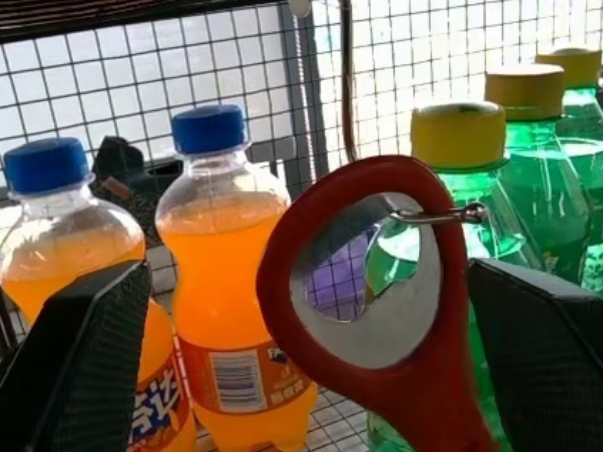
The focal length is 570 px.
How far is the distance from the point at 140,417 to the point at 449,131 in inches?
6.26

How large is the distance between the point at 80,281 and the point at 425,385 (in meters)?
0.080

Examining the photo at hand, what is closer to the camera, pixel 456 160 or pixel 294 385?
pixel 456 160

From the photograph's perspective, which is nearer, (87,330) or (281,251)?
(87,330)

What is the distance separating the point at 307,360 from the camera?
120mm

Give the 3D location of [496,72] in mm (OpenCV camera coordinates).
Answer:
(80, -63, 239)

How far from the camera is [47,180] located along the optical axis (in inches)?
8.19

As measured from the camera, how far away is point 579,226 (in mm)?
240

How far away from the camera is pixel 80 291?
80 mm

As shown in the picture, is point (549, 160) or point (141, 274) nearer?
point (141, 274)

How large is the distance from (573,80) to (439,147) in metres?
0.138

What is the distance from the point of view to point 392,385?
0.126 meters

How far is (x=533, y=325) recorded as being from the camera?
0.271 ft

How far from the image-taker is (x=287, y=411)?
26.0 cm

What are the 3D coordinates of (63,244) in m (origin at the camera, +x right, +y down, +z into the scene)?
(-0.091, 0.007, 0.212)

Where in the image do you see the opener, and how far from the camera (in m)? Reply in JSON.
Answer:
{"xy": [374, 308], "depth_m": 0.132}

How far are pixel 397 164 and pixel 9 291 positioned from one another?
0.167 m

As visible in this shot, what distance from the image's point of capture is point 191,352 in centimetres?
24.9
